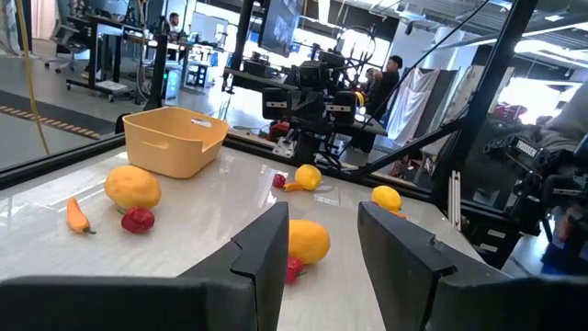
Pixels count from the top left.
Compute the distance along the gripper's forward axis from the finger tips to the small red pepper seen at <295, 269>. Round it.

That'd be 8 in.

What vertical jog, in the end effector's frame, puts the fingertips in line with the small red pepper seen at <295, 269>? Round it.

The gripper should go 7 in down.

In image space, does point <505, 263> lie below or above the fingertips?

Point <505, 263> appears below the fingertips in the 2D image.

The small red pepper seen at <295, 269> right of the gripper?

No.

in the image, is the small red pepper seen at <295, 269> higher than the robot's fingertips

No.

